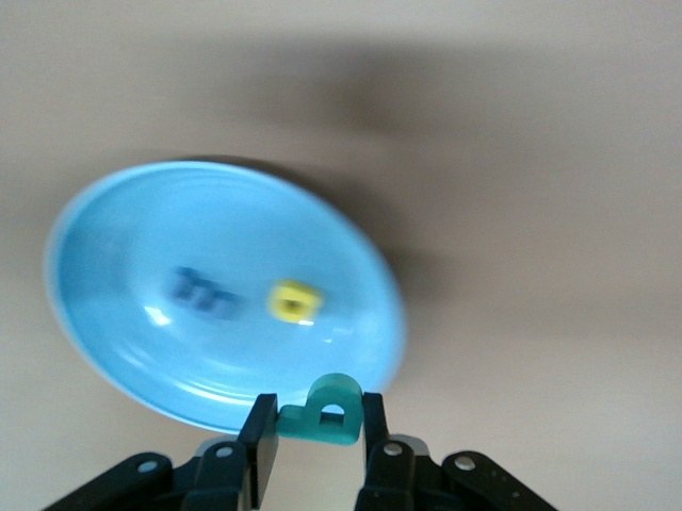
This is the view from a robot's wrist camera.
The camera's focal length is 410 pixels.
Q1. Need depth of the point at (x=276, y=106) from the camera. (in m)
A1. Approximately 0.19 meters.

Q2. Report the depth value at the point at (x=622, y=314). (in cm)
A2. Depth: 24 centimeters.

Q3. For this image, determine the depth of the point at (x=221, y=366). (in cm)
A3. That's 28 centimeters.

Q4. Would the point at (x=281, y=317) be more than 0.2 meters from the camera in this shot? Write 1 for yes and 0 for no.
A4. 1

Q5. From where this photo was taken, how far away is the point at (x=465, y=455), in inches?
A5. I'd say 4 inches.

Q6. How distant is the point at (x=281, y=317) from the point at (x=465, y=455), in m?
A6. Around 0.16 meters.

